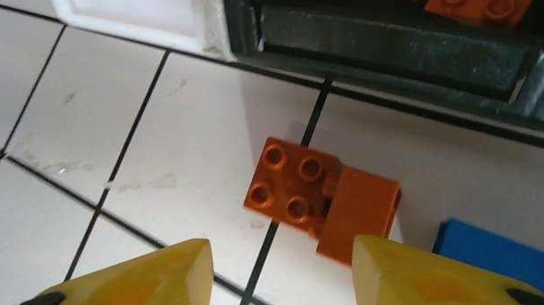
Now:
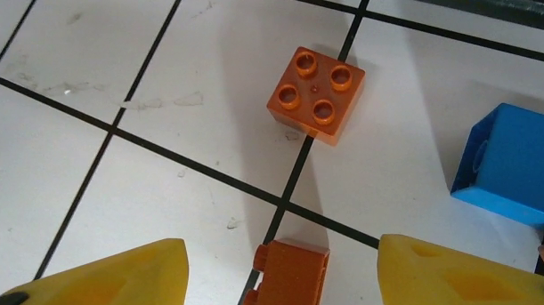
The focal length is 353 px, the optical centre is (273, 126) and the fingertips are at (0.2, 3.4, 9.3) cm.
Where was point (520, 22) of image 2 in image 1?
[479, 115]
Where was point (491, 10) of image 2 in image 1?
[444, 102]
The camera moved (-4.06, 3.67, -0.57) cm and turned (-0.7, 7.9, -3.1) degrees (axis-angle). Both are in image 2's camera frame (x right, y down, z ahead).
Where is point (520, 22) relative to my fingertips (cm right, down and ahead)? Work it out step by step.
In image 1: (479, 115)
Lens distortion: small
With the camera's turn undone = (479, 115) rotated by (0.7, -7.9, 3.1) degrees = (419, 121)
Disparity in x = 419 - 520 = -101 px
Pixels from centre = 419 - 273 = 146 px
Depth = (focal length * move right - pixels from centre * move ahead) / disparity = (353 * (-4.06) - 146 * (-0.57)) / (-101) = (-1433.18 - (-83.22)) / (-101) = -1349.96 / (-101) = 13.4 cm
Right of the camera = (x - centre x) * depth / focal length = (520 - 273) * 13.4 / 353 = 9.4 cm
Down from the camera = (y - centre y) * depth / focal length = (22 - 126) * 13.4 / 353 = -3.9 cm
From the fingertips = (right, down, depth) - fingertips = (9.4, -3.9, 13.4) - (0.2, 3.4, 9.3) = (9.2, -7.3, 4.1) cm
Is that point where the fingertips would close? no
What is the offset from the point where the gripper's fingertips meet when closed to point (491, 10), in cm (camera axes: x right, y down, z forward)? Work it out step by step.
In image 1: (444, 102)
Lens distortion: small
With the camera's turn undone = (444, 102) rotated by (0.7, -7.9, 3.1) degrees = (389, 107)
Disparity in x = 389 - 491 = -102 px
Pixels from centre = 389 - 273 = 116 px
Depth = (focal length * move right - pixels from centre * move ahead) / disparity = (353 * (-4.06) - 116 * (-0.57)) / (-102) = (-1433.18 - (-66.12)) / (-102) = -1367.06 / (-102) = 13.4 cm
Right of the camera ~ 8.5 cm
Down from the camera ~ -4.4 cm
From the fingertips = (right, down, depth) - fingertips = (8.5, -4.4, 13.4) - (0.2, 3.4, 9.3) = (8.3, -7.8, 4.1) cm
Is that point where the fingertips would close? no
